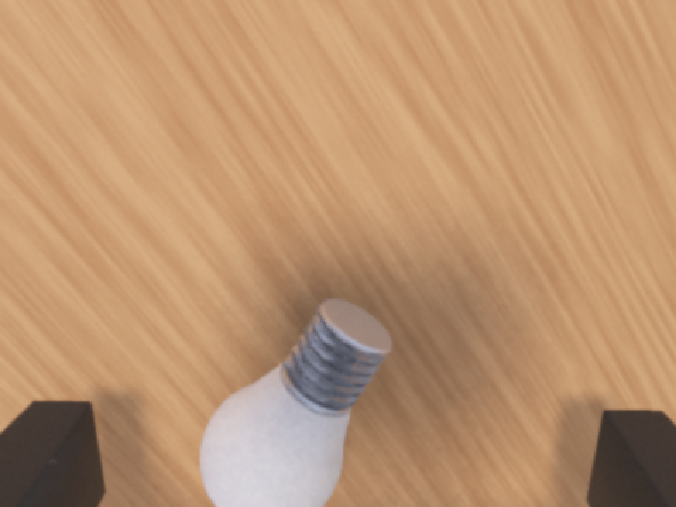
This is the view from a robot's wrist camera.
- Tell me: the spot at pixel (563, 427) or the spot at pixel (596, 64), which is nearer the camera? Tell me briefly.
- Should be the spot at pixel (596, 64).
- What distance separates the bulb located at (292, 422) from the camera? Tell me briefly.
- The camera is 9.2 centimeters from the bulb located at (292, 422).
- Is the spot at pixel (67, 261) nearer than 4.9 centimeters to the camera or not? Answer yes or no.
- No.
